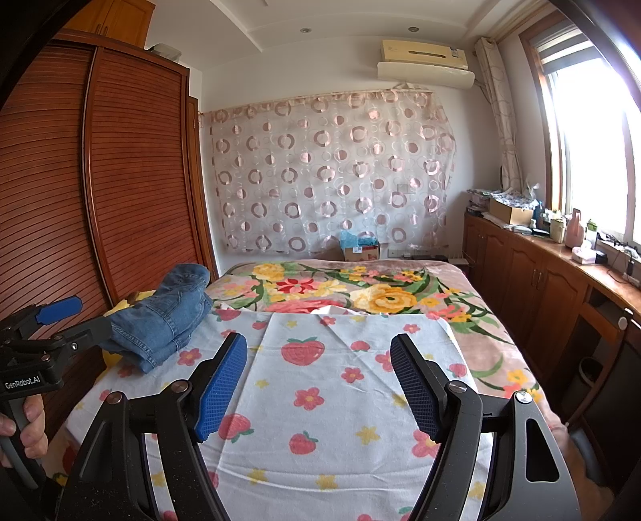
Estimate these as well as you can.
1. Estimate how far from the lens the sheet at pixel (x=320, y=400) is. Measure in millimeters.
Approximately 293 millimeters.
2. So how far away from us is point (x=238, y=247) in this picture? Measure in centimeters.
Approximately 236.1 centimeters.
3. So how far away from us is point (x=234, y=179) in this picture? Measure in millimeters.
Approximately 2108 millimeters.
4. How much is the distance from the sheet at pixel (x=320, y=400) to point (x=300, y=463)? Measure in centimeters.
Approximately 9.6 centimeters.
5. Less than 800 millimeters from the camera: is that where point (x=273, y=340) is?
Yep.
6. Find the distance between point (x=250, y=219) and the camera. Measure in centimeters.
Approximately 223.7 centimeters.
